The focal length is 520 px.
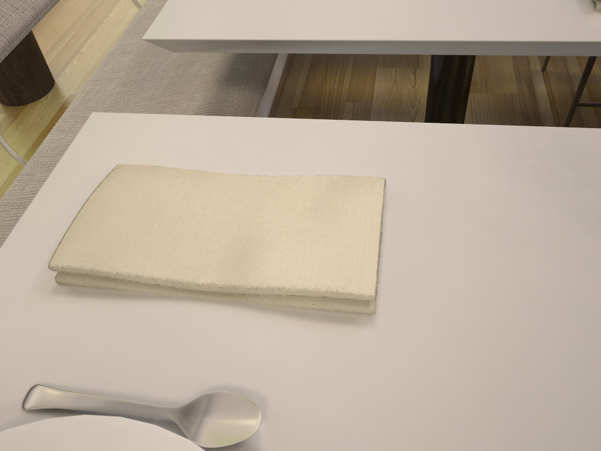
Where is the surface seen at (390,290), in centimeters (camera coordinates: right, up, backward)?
(7, -7, -42)

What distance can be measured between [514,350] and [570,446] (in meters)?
0.07

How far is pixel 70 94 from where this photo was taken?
201 centimetres

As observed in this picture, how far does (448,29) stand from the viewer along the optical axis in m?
0.66

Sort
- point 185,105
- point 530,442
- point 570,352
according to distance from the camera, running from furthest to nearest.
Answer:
point 185,105 > point 570,352 > point 530,442

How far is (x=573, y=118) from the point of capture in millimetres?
1653

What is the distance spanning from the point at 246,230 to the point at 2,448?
229 millimetres

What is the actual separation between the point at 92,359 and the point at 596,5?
2.30ft

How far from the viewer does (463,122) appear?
1.33 meters

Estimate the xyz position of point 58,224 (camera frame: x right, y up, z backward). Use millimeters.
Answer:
(-231, -20, -498)

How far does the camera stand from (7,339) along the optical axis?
0.42 m

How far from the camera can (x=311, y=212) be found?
45cm

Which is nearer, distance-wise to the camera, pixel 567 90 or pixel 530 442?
pixel 530 442

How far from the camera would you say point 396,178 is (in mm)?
497

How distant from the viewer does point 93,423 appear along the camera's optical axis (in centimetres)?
33

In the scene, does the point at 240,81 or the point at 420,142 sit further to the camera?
the point at 240,81

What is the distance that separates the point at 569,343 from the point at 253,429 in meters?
0.23

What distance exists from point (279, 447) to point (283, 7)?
1.96ft

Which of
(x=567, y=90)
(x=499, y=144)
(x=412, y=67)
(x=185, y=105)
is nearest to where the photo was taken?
(x=499, y=144)

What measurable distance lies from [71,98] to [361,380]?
1934 mm

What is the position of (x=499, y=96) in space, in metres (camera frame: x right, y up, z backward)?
(0.67, 0.36, -1.76)

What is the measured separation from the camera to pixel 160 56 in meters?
1.26
